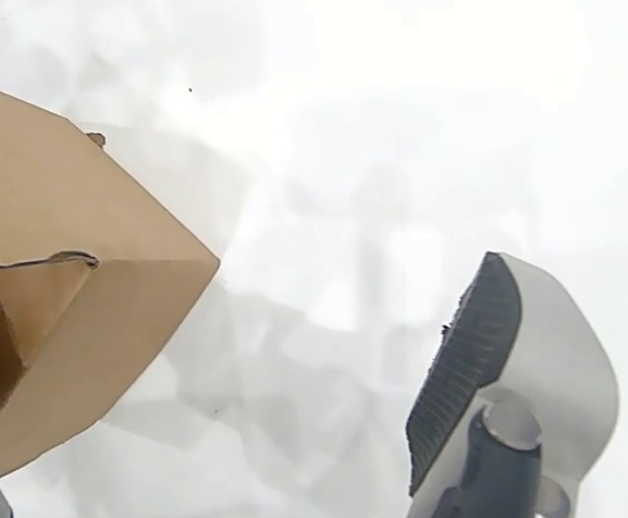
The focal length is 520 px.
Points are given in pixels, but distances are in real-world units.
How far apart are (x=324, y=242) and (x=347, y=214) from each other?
0.039 ft

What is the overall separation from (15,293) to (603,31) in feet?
0.589

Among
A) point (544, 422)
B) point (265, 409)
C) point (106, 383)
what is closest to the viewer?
point (544, 422)

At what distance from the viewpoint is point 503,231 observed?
172 millimetres

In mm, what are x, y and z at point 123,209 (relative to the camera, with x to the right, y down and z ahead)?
(-58, -12, 151)

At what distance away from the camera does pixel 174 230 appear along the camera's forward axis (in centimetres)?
17.1

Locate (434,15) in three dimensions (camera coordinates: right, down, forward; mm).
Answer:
(38, -76, 173)

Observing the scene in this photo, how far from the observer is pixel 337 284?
0.591ft

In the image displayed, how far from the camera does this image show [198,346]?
18.8 centimetres

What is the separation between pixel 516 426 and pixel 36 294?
3.70 inches

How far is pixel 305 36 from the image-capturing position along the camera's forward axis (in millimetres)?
179

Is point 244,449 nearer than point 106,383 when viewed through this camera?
No

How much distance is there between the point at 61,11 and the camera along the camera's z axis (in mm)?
193

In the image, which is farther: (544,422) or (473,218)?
(473,218)

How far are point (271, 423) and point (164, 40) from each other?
144 mm

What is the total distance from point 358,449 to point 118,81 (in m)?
0.158

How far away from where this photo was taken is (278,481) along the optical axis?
0.185m

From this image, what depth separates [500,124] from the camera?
171 mm

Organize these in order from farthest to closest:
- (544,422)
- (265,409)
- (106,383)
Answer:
(265,409) → (106,383) → (544,422)

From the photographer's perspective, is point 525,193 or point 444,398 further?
point 525,193

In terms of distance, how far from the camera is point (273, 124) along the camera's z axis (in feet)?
0.597

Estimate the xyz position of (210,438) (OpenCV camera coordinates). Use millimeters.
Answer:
(-39, 67, 188)

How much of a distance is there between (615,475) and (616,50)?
0.125m
